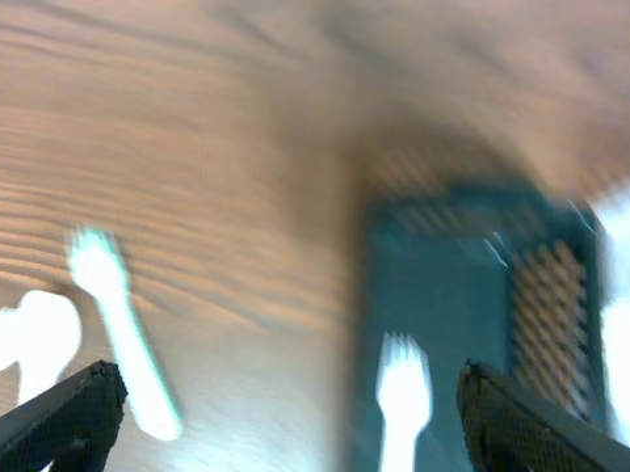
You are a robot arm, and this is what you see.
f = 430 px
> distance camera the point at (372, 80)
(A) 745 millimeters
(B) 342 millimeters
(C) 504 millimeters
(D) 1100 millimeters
(B)
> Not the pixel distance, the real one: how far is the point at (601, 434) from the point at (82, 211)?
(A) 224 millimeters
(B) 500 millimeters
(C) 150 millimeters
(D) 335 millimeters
(D)
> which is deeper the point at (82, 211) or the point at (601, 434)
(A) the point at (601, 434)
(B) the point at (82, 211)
(B)
